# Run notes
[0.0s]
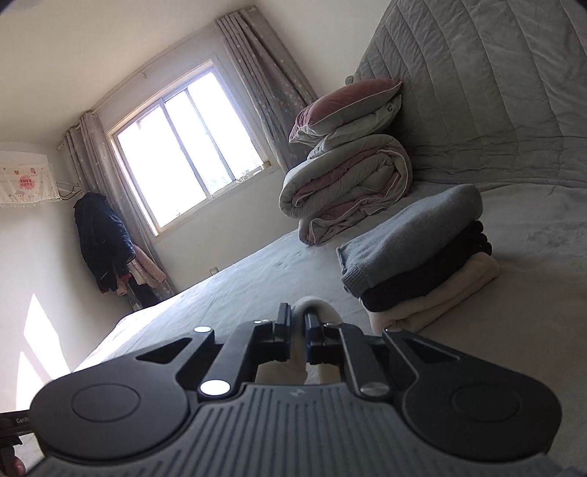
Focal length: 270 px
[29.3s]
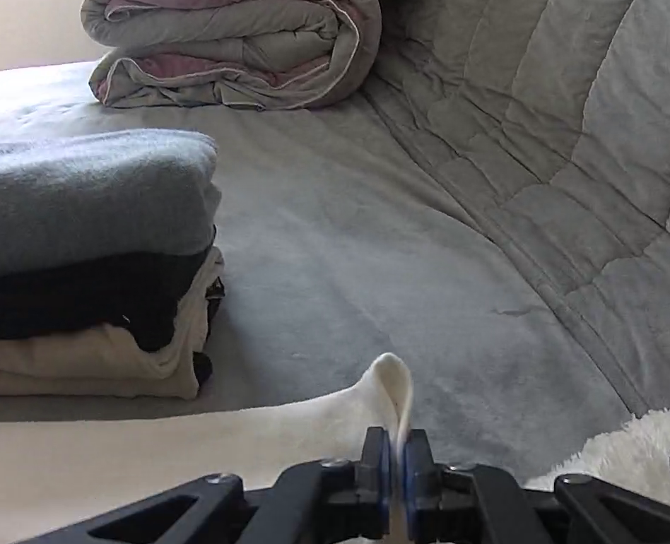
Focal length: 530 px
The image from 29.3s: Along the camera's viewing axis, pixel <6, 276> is 9.1 inches out.
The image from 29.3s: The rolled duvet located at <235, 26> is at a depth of 31.3 inches.
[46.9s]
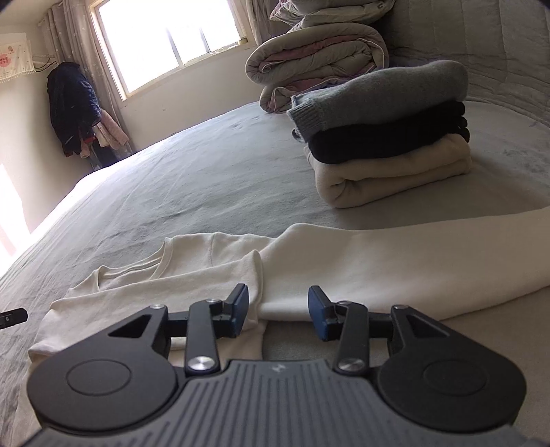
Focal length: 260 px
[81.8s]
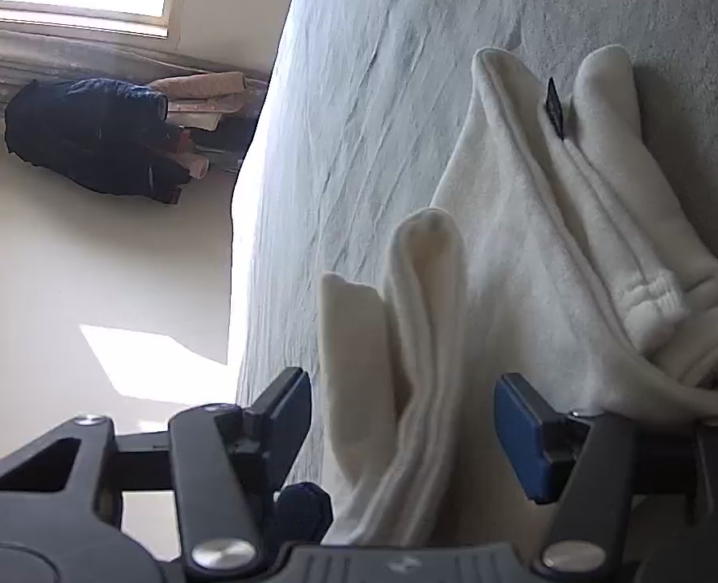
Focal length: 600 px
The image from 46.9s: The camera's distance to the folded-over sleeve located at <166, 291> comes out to 9.4 inches.
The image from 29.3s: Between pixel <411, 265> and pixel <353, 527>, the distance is 12.9 inches.
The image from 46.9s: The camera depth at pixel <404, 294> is 6.5 inches.
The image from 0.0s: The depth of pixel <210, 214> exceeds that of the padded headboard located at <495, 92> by 83.0 inches.
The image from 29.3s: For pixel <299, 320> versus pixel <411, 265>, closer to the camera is pixel <299, 320>.
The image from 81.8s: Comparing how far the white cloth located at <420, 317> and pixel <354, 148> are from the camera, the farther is pixel <354, 148>.
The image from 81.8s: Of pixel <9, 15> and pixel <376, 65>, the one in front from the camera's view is pixel <376, 65>.
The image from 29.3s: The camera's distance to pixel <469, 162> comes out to 22.0 inches.
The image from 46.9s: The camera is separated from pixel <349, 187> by 10.3 inches.
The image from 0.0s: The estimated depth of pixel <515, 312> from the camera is 9.0 inches.
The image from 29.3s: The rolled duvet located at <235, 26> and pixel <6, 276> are 27.4 inches apart.
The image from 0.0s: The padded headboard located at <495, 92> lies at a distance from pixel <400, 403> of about 27.6 inches.
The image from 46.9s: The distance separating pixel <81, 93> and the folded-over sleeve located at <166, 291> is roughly 100.0 inches.
